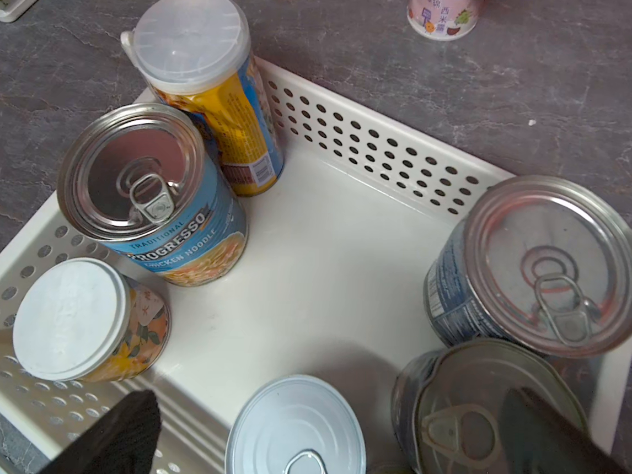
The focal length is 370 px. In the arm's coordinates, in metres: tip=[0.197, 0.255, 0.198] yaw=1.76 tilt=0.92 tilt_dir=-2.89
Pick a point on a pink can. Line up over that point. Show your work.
Pink can: at (445, 12)
Spot straight below the gripper: (342, 405)
Error right in the picture ≈ 0.104 m
Error up in the picture ≈ 0.318 m
Picture right, in the arm's axes = (cos(yaw), sin(yaw)) = (cos(1.76), sin(1.76)) = (-0.188, 0.982)
Picture up, in the arm's axes = (-sin(yaw), cos(yaw)) = (-0.982, -0.188)
Move = error right · picture right + error up · picture up = 0.104 · (-0.188, 0.982) + 0.318 · (-0.982, -0.188) = (-0.332, 0.042) m
Target = tip + move = (0.197, 0.255) + (-0.332, 0.042) = (-0.135, 0.297) m
Length of the move = √((-0.332)² + 0.042²) = 0.335 m
Lined up before the move (within 0.02 m)? 0.335 ≥ 0.02, so no
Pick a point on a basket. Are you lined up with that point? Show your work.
Basket: at (373, 135)
Spot straight below the gripper: (342, 405)
Error right in the picture ≈ 0.024 m
Error up in the picture ≈ 0.164 m
Picture right, in the arm's axes = (cos(yaw), sin(yaw)) = (cos(1.76), sin(1.76)) = (-0.188, 0.982)
Picture up, in the arm's axes = (-sin(yaw), cos(yaw)) = (-0.982, -0.188)
Move = error right · picture right + error up · picture up = 0.024 · (-0.188, 0.982) + 0.164 · (-0.982, -0.188) = (-0.166, -0.007) m
Target = tip + move = (0.197, 0.255) + (-0.166, -0.007) = (0.031, 0.248) m
Length of the move = √((-0.166)² + (-0.007)²) = 0.166 m
Lined up (within 0.02 m)? 0.166 ≥ 0.02, so no
